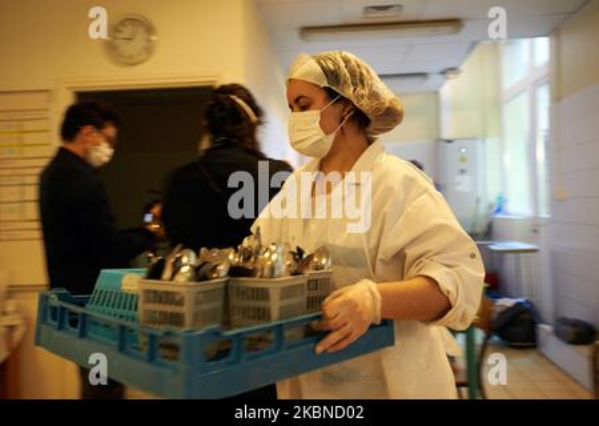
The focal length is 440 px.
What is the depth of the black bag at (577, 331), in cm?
282.6
